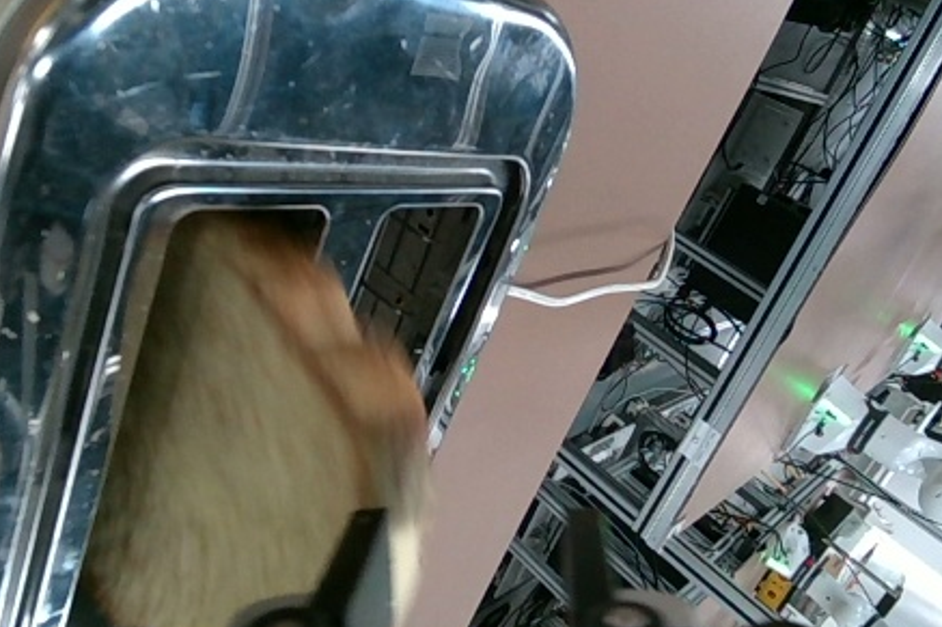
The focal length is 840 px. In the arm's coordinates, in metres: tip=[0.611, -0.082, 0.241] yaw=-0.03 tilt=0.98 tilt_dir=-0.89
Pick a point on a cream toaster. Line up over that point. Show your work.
Cream toaster: pixel (162, 52)
Spot straight below the gripper: (427, 500)
Offset right in the picture ≈ -0.005 m
Offset up in the picture ≈ 0.088 m
Picture right, in the arm's axes = (cos(yaw), sin(yaw)) = (cos(-0.03), sin(-0.03)) = (1.000, -0.030)
Picture up, in the arm's axes = (-sin(yaw), cos(yaw)) = (0.030, 1.000)
Move = offset right * picture right + offset up * picture up = -0.005 * (1.000, -0.030) + 0.088 * (0.030, 1.000) = (-0.002, 0.088) m
New position = tip + move = (0.611, -0.082) + (-0.002, 0.088) = (0.609, 0.006) m
Length of the move = sqrt((-0.002)^2 + 0.088^2) = 0.088 m
Already lined up (within 0.02 m)? 0.088 >= 0.02, so no
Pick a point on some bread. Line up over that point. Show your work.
Bread: pixel (251, 442)
Spot straight below the gripper: (427, 500)
Offset right in the picture ≈ -0.020 m
Offset up in the picture ≈ 0.013 m
Picture right, in the arm's axes = (cos(yaw), sin(yaw)) = (cos(-0.03), sin(-0.03)) = (1.000, -0.030)
Picture up, in the arm's axes = (-sin(yaw), cos(yaw)) = (0.030, 1.000)
Move = offset right * picture right + offset up * picture up = -0.020 * (1.000, -0.030) + 0.013 * (0.030, 1.000) = (-0.020, 0.014) m
New position = tip + move = (0.611, -0.082) + (-0.020, 0.014) = (0.591, -0.068) m
Length of the move = sqrt((-0.020)^2 + 0.014^2) = 0.024 m
Already lined up (within 0.02 m)? 0.024 >= 0.02, so no
